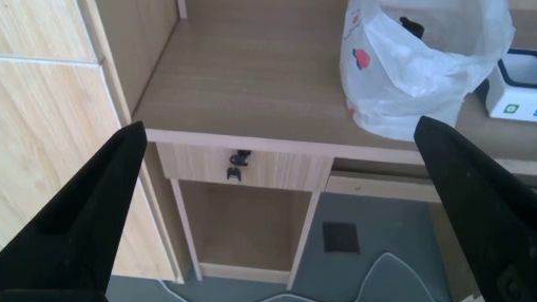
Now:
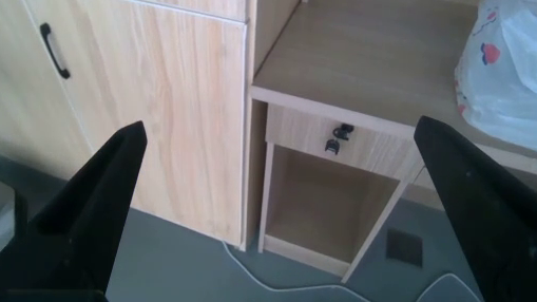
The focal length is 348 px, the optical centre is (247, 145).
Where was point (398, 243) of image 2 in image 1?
[334, 234]
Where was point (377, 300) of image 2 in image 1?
[323, 298]
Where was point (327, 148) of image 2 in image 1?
[229, 176]
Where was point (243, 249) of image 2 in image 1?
[181, 282]
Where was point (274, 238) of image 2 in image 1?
[210, 264]
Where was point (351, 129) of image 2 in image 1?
[248, 153]
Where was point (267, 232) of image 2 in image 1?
[201, 261]
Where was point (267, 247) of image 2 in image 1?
[206, 273]
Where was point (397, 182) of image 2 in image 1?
[309, 193]
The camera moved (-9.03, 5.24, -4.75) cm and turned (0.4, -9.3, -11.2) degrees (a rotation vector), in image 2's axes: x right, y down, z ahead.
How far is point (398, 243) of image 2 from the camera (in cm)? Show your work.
Match in image 1: (334, 234)
Lens distortion: small
Without the rotation = (334, 234) rotated by (-0.4, 9.3, 11.2) degrees = (376, 263)
Parallax in x = 376 - 398 = -22 px
Pixels from centre = 376 - 247 = 129 px
Depth = (focal length * move right - pixels from centre * move ahead) / parallax = (348 * (-9.03) - 129 * (-4.75)) / (-22) = (-3142.44 - (-612.75)) / (-22) = -2529.69 / (-22) = 115.0 cm
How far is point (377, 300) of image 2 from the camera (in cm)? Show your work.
Match in image 1: (323, 298)
Lens distortion: small
Without the rotation = (323, 298) rotated by (-0.4, 9.3, 11.2) degrees = (351, 326)
Parallax in x = 351 - 377 = -26 px
Pixels from centre = 351 - 247 = 104 px
Depth = (focal length * move right - pixels from centre * move ahead) / parallax = (348 * (-9.03) - 104 * (-4.75)) / (-26) = (-3142.44 - (-494)) / (-26) = -2648.44 / (-26) = 101.9 cm
